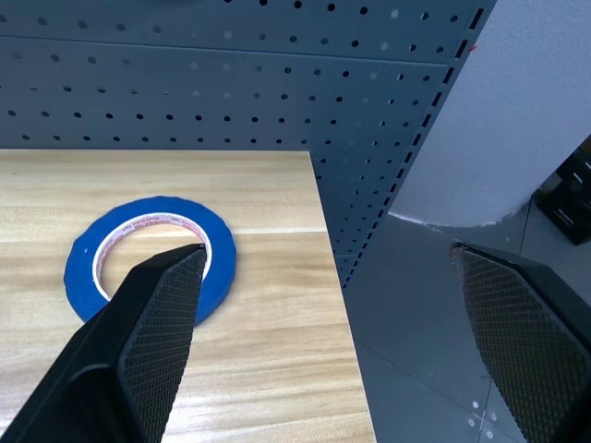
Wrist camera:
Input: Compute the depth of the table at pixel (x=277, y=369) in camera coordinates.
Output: 0.22 m
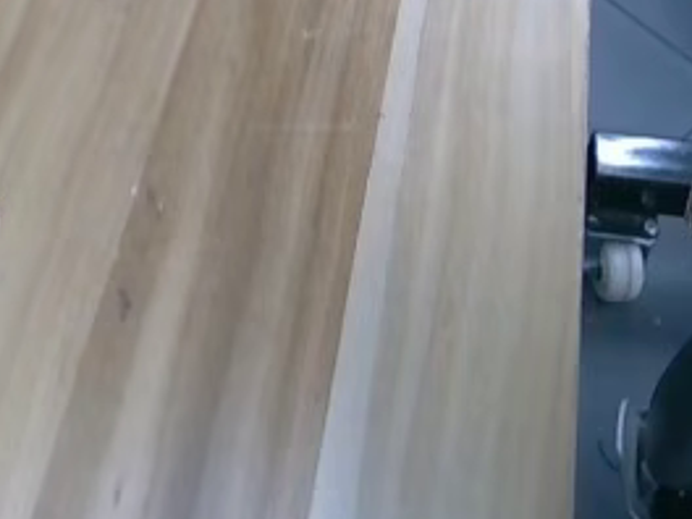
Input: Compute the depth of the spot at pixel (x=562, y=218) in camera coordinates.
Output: 0.26 m
